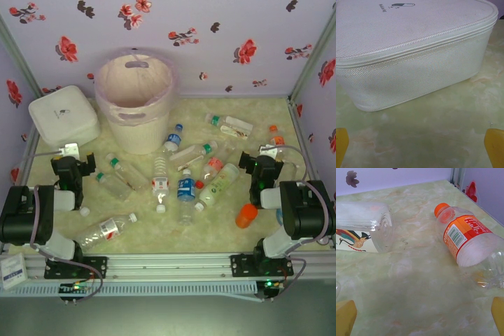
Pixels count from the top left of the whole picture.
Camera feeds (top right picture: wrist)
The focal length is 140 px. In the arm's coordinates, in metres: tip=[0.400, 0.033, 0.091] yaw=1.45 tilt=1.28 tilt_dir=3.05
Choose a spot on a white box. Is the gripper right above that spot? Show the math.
White box: at (407, 52)
Where the gripper would land: (422, 159)
Gap right in the image ≈ -0.009 m
Gap up in the image ≈ 0.081 m
Image right, in the arm's axes = (cos(yaw), sin(yaw)) = (cos(1.45), sin(1.45)) = (0.121, 0.993)
Image up, in the arm's axes = (-sin(yaw), cos(yaw)) = (-0.993, 0.121)
Move = gap right × image right + gap up × image up = -0.009 × (0.121, 0.993) + 0.081 × (-0.993, 0.121) = (-0.082, 0.001) m
New position = tip + move = (0.400, 0.033) + (-0.082, 0.001) = (0.318, 0.034) m
Length of the move = √((-0.082)² + 0.001²) = 0.082 m
Lined up (within 0.02 m)? 0.082 ≥ 0.02, so no
